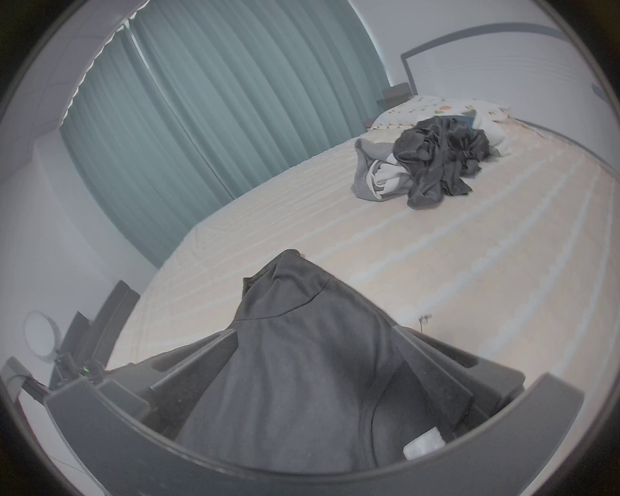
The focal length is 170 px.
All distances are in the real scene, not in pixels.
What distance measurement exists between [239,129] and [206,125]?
0.961 ft

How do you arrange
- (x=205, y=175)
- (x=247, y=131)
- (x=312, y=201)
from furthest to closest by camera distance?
(x=205, y=175) → (x=247, y=131) → (x=312, y=201)

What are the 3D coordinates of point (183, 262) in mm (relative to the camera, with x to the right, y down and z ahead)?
(-594, 71, 670)

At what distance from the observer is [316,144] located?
1.279 metres

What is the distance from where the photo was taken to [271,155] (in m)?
1.286

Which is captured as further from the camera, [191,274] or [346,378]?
[191,274]

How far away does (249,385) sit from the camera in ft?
0.532

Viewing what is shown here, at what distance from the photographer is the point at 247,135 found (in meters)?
1.158

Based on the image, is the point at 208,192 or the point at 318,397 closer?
the point at 318,397

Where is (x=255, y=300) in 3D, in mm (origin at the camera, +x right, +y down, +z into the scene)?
(-87, 85, 257)

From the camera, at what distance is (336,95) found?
1.051 metres

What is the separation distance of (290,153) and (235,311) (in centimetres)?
136.6

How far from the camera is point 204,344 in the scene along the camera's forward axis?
0.064 m

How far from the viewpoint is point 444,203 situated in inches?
9.49

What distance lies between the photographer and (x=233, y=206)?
1.005 meters

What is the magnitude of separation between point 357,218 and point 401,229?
0.095 meters

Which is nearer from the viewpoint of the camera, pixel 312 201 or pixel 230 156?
pixel 312 201

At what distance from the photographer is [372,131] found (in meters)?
0.907

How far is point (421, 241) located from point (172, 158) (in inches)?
73.69

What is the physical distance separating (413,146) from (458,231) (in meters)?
0.173

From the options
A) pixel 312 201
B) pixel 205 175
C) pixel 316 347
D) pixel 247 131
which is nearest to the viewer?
pixel 316 347

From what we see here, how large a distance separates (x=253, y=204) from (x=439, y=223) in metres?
0.742

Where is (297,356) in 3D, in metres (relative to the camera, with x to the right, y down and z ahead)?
(-0.014, 0.124, 0.171)
